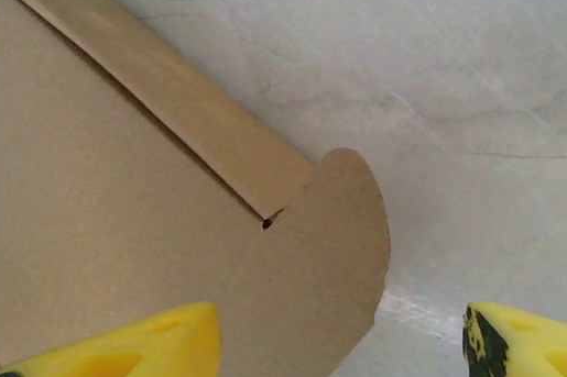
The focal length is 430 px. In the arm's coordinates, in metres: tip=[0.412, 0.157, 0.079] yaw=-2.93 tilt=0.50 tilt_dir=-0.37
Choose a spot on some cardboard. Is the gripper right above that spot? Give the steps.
Cardboard: at (134, 183)
Going straight down, the gripper lands at: (418, 229)
Gap right in the picture ≈ -0.089 m
Gap up in the picture ≈ 0.018 m
Picture right, in the arm's axes = (cos(yaw), sin(yaw)) = (cos(-2.93), sin(-2.93)) = (-0.978, -0.210)
Picture up, in the arm's axes = (-sin(yaw), cos(yaw)) = (0.210, -0.978)
Move = gap right × picture right + gap up × picture up = -0.089 × (-0.978, -0.210) + 0.018 × (0.210, -0.978) = (0.091, 0.001) m
Target = tip + move = (0.412, 0.157) + (0.091, 0.001) = (0.503, 0.158) m
Distance to move = √(0.091² + 0.001²) = 0.091 m
Lined up (within 0.02 m)? 0.091 ≥ 0.02, so no
